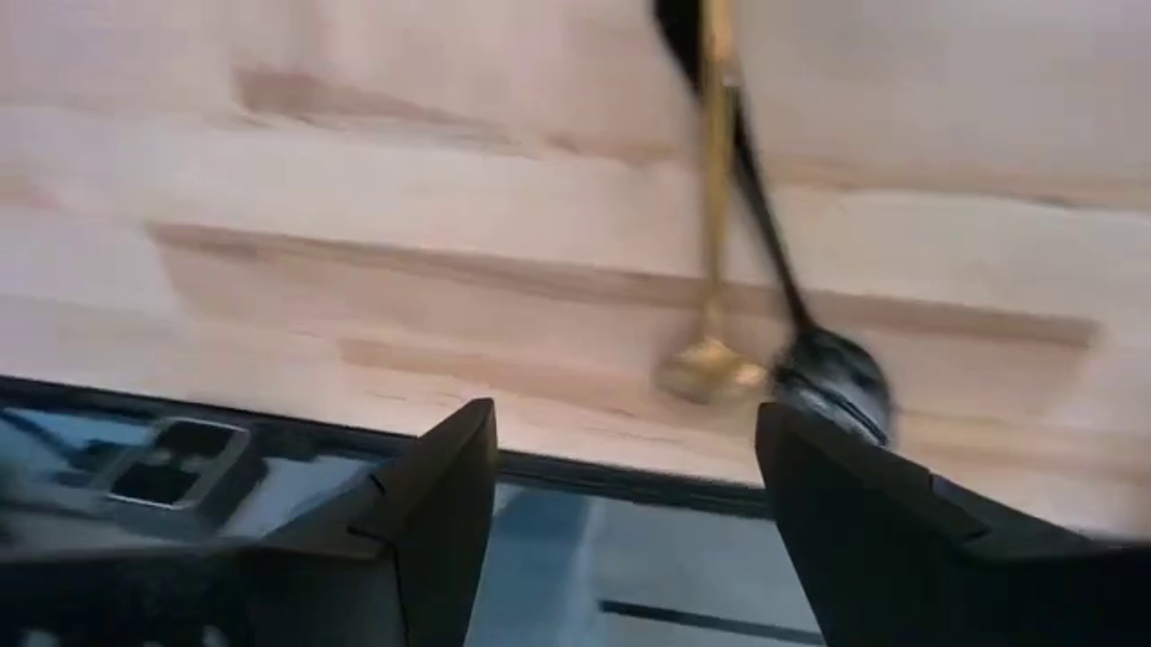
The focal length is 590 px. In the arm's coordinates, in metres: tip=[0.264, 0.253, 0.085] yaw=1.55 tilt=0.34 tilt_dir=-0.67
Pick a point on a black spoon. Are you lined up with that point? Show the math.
Black spoon: pixel (819, 360)
Where the gripper would land: (683, 211)
Gap right in the image ≈ 0.051 m
Gap up in the image ≈ -0.046 m
Image right, in the arm's axes = (cos(yaw), sin(yaw)) = (cos(1.55), sin(1.55)) = (0.021, 1.000)
Image up, in the arm's axes = (-sin(yaw), cos(yaw)) = (-1.000, 0.021)
Move = gap right × image right + gap up × image up = 0.051 × (0.021, 1.000) + (-0.046) × (-1.000, 0.021) = (0.047, 0.050) m
New position = tip + move = (0.264, 0.253) + (0.047, 0.050) = (0.311, 0.303) m
Length of the move = √(0.047² + 0.050²) = 0.069 m
Lined up (within 0.02 m)? 0.069 ≥ 0.02, so no
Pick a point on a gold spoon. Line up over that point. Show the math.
Gold spoon: pixel (714, 214)
Where the gripper would land: (683, 211)
Gap right in the image ≈ 0.010 m
Gap up in the image ≈ -0.001 m
Image right, in the arm's axes = (cos(yaw), sin(yaw)) = (cos(1.55), sin(1.55)) = (0.021, 1.000)
Image up, in the arm's axes = (-sin(yaw), cos(yaw)) = (-1.000, 0.021)
Move = gap right × image right + gap up × image up = 0.010 × (0.021, 1.000) + (-0.001) × (-1.000, 0.021) = (0.001, 0.010) m
New position = tip + move = (0.264, 0.253) + (0.001, 0.010) = (0.265, 0.263) m
Length of the move = √(0.001² + 0.010²) = 0.010 m
Already lined up (within 0.02 m)? 0.010 < 0.02, so yes
